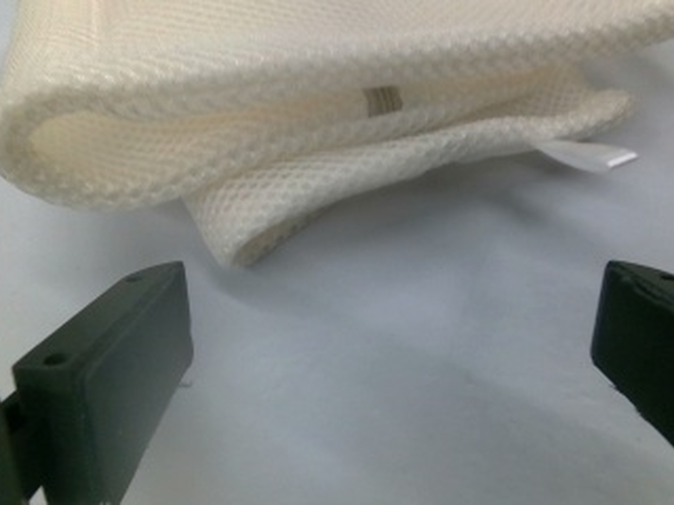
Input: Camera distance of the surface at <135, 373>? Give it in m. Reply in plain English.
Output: Depth: 0.076 meters.
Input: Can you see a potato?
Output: nope
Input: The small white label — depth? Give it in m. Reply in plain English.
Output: 0.174 meters.
